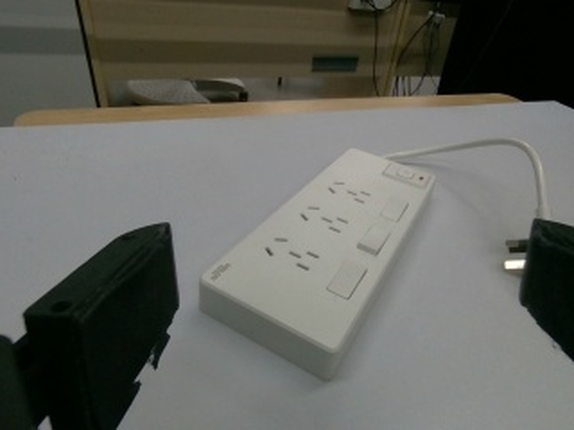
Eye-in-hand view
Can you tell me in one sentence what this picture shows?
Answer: A white power strip with its cord lies on a pale tabletop between two black gripper fingers, with a wooden-looking panel and some cables in the background.
Report the depth value at the power strip seen at x=321, y=260. I need it in inches. A rough figure will do.
Answer: 9 inches
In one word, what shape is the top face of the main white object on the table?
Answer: Rectangular
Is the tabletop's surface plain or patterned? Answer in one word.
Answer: Plain
